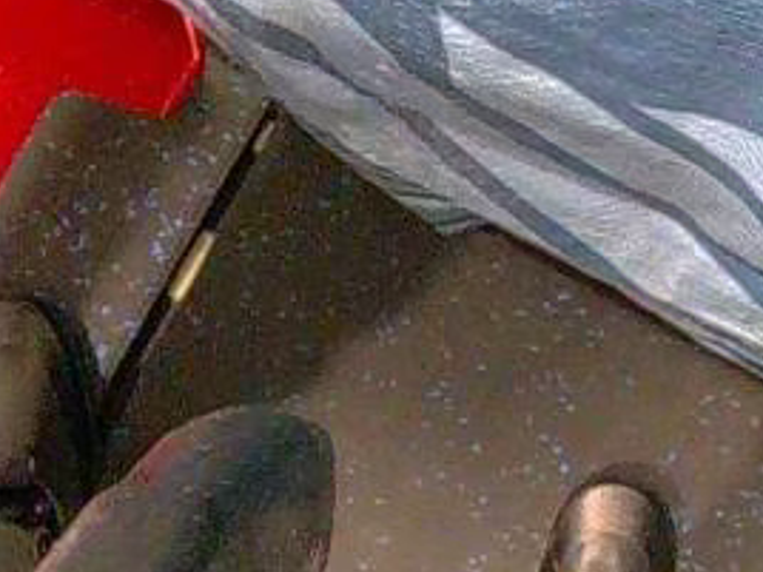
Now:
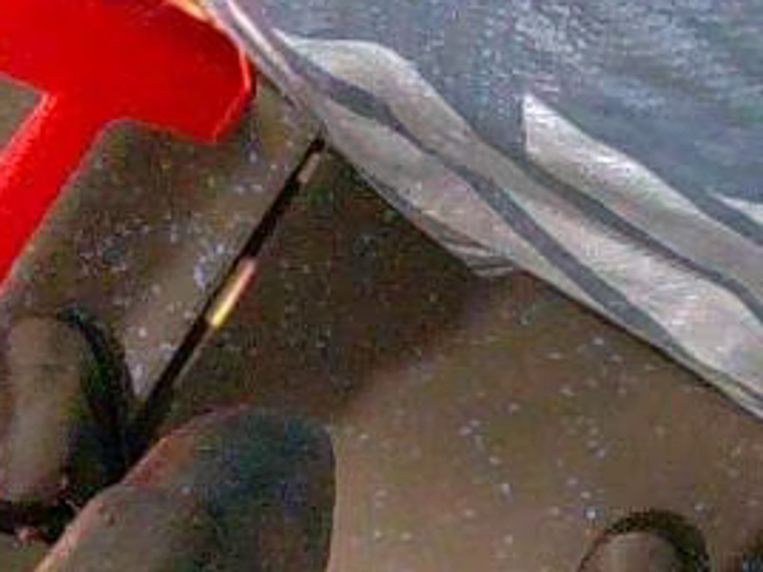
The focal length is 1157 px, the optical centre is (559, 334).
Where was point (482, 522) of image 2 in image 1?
[456, 483]
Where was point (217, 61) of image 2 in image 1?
[164, 31]
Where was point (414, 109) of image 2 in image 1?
[338, 44]
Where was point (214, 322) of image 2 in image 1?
[177, 297]
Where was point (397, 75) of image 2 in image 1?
[318, 9]
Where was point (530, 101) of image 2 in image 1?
[446, 20]
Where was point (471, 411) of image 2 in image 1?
[439, 372]
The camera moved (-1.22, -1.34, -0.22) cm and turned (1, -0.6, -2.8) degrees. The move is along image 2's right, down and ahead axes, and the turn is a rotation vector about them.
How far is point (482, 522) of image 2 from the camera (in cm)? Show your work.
Same point in image 1: (456, 483)
Lens distortion: small
Corrected for the turn = (456, 483) rotated by (-1, 0.6, 2.8) degrees = (460, 498)
Parallax in y = 498 − 522 = -24 px
Pixels from centre = 498 − 334 = 164 px
Depth = (focal length × move down − pixels from centre × move ahead) / parallax = (1157 × (-1.34) − 164 × (-0.22)) / (-24) = (-1550.38 − (-36.08)) / (-24) = -1514.3 / (-24) = 63.1 cm
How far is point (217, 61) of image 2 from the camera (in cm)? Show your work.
Same point in image 1: (164, 31)
Lens distortion: small
Corrected for the turn = (164, 31) rotated by (-1, 0.6, 2.8) degrees = (194, 35)
Parallax in y = 35 − 61 = -26 px
Pixels from centre = 35 − 334 = -299 px
Depth = (focal length × move down − pixels from centre × move ahead) / parallax = (1157 × (-1.34) − (-299) × (-0.22)) / (-26) = (-1550.38 − 65.78) / (-26) = -1616.16 / (-26) = 62.2 cm
